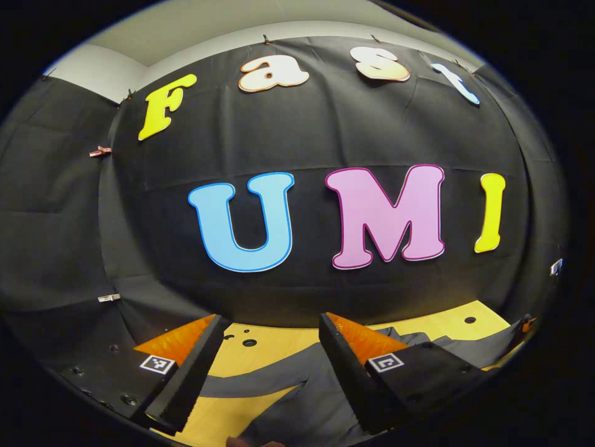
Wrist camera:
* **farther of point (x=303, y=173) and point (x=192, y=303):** point (x=192, y=303)
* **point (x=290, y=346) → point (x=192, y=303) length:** 44.3 cm
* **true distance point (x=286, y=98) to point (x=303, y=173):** 28.4 cm
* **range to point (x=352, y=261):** 54.4 cm
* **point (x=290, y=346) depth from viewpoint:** 56.3 cm
